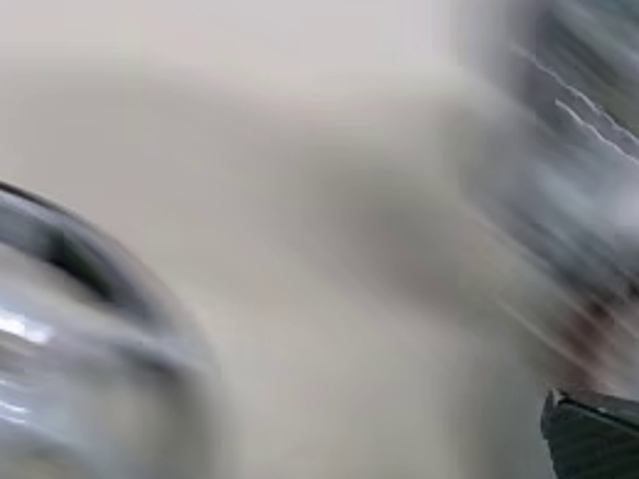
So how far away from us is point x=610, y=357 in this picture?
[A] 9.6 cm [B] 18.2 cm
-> B
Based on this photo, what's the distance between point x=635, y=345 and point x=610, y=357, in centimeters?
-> 0.8 cm
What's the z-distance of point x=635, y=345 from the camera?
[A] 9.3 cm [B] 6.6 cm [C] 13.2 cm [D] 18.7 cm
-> D
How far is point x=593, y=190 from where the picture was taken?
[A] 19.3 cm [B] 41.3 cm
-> A
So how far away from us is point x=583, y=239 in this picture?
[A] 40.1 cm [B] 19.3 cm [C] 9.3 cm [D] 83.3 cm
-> B
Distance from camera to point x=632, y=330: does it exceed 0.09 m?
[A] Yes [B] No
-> A
